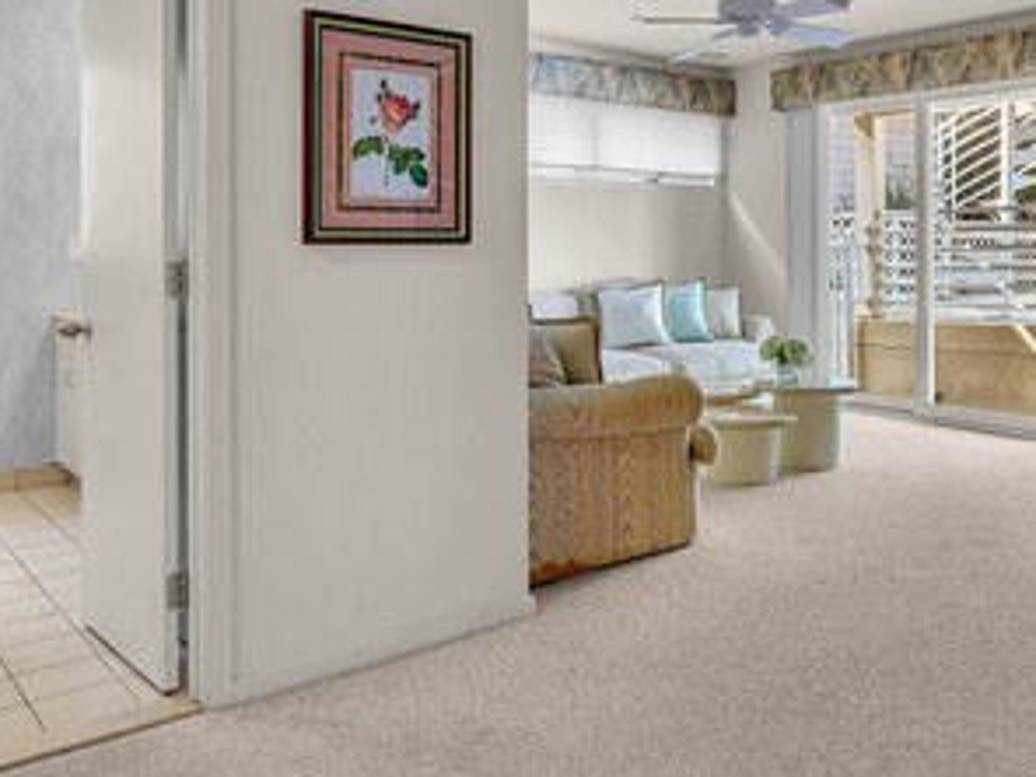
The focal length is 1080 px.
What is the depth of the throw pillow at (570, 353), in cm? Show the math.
Edges: (532, 332), (600, 332)
True size: about 25.3 cm
Size in the image = 600 - 532 = 68 px
Distance = focal length * true size / size in the image = 1080 * 25.3 / 68 = 401.8 cm
